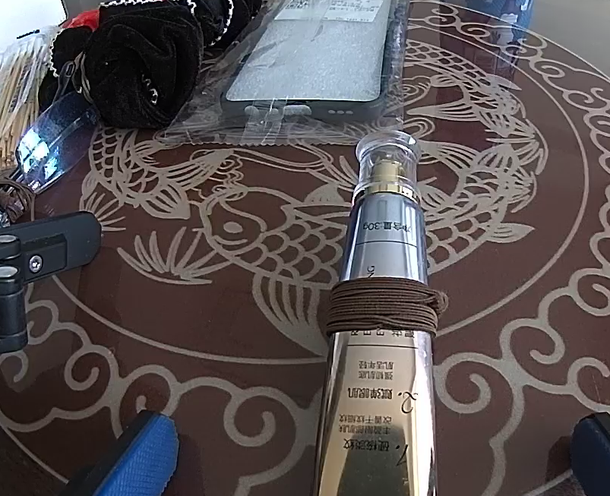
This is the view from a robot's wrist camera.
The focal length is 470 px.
Question: Compare the gold tube at [377, 430] with the spot at pixel [372, 194]: which one is closer to the camera? Return JSON.
Answer: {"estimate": "gold tube at [377, 430]"}

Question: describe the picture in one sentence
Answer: Two blue-padded gripper fingers reach toward a shiny cosmetic container on a brown table decorated with fish and swirls, with assorted small items around it.

Question: How far does the gold tube at [377, 430] sit from the spot at pixel [22, 80]? Give it in cm. Return JSON.
Answer: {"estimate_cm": 26.3}

Question: Need to know how much deeper the spot at pixel [10, 184] is than the spot at pixel [598, 414]. Give it in cm. Return JSON.
Answer: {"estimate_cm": 8.4}

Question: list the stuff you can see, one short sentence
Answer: A gold tube with a brown cord around it, a phone case in clear plastic, a black fuzzy item, cotton swabs, glasses and a black bracket.

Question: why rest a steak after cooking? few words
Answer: So the juices redistribute

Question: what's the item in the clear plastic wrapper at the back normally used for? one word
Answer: Protection

Question: From the camera's point of view, which is nearer: the spot at pixel [545, 156] or the spot at pixel [22, 80]? Return JSON.
Answer: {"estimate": "spot at pixel [545, 156]"}

